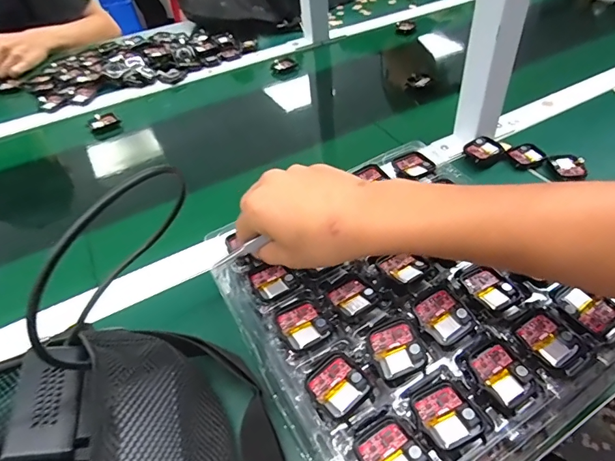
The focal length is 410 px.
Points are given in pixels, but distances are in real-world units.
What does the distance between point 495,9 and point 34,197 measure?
112.1 cm

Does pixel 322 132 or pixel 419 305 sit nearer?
pixel 419 305

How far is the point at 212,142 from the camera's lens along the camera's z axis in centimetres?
87.7

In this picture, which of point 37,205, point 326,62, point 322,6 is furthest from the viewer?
point 37,205

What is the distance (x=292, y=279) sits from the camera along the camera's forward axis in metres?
0.36

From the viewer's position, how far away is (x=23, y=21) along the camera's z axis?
39.04 inches

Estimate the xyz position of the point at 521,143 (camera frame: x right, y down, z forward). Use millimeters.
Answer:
(289, -117, 534)

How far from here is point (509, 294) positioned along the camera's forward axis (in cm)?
32.4

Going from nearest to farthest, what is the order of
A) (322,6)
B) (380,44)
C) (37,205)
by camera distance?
(322,6)
(37,205)
(380,44)

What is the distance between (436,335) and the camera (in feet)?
1.00

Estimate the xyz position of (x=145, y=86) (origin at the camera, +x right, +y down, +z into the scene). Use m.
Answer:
(-0.286, -0.256, 0.751)

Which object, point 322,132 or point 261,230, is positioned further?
point 322,132

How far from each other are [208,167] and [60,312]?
52.9 centimetres

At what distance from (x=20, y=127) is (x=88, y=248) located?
11.38 inches

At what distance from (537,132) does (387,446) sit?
47.2 cm

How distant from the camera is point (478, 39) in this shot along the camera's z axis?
0.45m

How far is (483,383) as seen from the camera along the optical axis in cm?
27.4

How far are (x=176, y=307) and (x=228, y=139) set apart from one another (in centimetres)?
52.4

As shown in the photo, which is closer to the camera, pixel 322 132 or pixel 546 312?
pixel 546 312

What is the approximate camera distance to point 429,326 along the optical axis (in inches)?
12.08

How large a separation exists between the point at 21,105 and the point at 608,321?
0.93 metres

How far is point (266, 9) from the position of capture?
0.88m

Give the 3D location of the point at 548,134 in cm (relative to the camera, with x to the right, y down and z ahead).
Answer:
(32.2, -12.8, 52.6)
